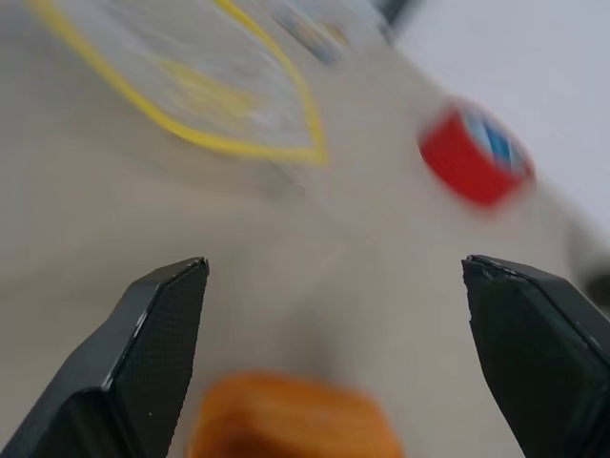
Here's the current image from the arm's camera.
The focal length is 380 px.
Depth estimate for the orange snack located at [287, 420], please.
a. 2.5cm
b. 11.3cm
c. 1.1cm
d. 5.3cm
b.
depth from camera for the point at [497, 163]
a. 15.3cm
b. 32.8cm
b.
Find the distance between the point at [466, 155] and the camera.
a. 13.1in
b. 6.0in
a.
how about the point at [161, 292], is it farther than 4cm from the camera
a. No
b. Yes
b.
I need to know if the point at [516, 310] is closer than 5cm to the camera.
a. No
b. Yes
a.
